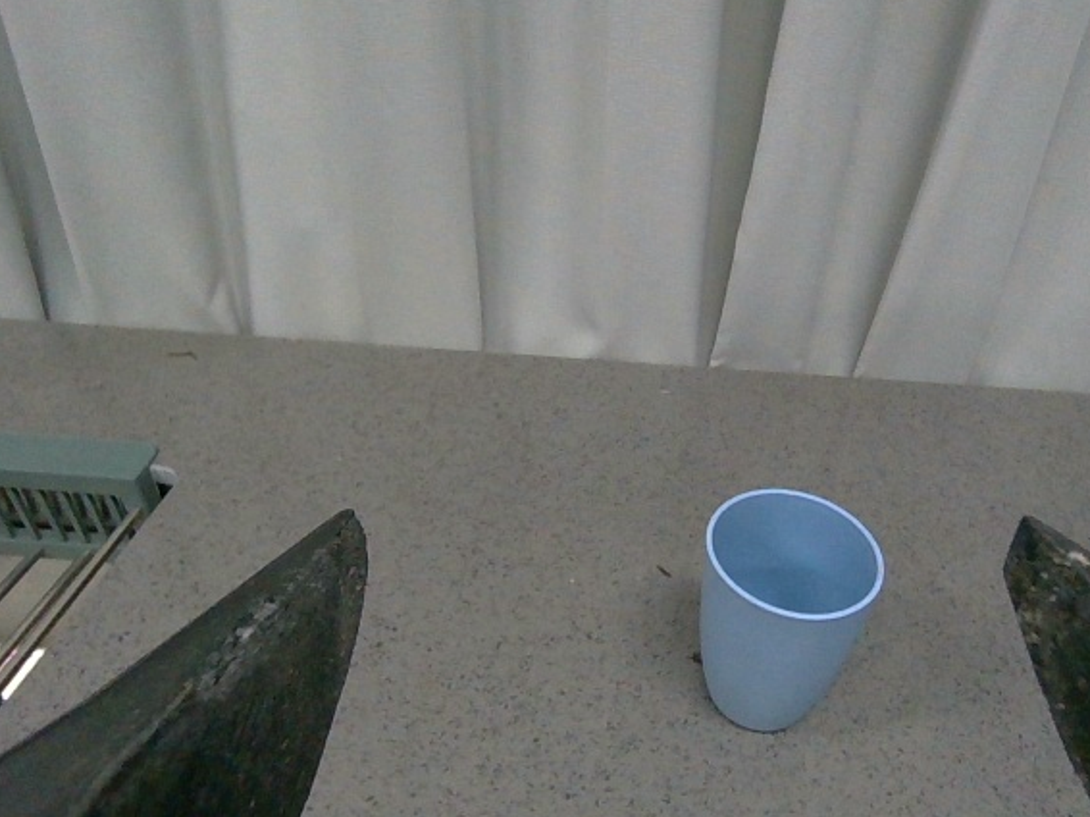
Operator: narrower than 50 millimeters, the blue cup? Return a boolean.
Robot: false
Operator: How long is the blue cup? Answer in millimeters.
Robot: 115
